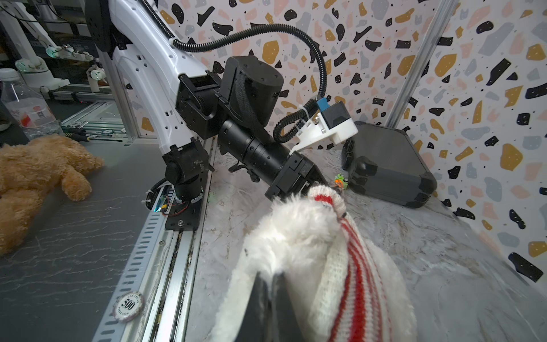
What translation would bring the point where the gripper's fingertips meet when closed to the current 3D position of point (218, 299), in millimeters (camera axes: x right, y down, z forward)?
(-88, 163, 242)

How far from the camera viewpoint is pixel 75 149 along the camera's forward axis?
49.3 centimetres

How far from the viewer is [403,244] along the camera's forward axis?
0.468 meters

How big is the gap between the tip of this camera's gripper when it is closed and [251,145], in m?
0.185

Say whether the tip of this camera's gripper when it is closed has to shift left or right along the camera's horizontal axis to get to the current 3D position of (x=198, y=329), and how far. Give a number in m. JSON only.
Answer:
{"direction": "left", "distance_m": 0.110}

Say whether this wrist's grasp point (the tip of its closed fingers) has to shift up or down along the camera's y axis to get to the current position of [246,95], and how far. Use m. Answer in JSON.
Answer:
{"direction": "up", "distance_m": 0.128}

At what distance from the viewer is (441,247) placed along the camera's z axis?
0.474 meters

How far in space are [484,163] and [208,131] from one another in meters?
0.732

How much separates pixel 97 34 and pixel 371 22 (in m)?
0.739

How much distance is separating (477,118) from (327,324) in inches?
30.15

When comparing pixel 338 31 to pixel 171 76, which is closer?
pixel 171 76

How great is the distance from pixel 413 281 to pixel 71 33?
1.160 metres

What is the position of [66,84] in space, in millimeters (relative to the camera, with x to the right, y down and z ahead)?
(-1010, -393, 959)

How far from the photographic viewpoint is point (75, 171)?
1.528 feet

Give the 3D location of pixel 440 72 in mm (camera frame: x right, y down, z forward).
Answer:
(574, -304, 647)

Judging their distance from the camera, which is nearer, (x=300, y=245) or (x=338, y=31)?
(x=300, y=245)

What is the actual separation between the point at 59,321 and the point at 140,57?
41.7cm

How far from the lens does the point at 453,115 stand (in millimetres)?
609

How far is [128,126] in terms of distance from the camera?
67.1 cm

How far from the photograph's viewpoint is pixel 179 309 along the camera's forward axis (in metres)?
0.320

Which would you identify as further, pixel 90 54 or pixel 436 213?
pixel 90 54

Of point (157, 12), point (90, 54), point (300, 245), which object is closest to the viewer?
point (300, 245)

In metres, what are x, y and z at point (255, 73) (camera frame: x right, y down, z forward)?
(-0.015, -0.100, 0.216)

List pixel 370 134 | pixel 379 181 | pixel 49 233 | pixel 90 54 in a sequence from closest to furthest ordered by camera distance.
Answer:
pixel 49 233 → pixel 379 181 → pixel 370 134 → pixel 90 54

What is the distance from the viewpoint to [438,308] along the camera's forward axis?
365mm

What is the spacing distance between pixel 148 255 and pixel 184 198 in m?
0.133

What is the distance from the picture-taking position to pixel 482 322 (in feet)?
1.161
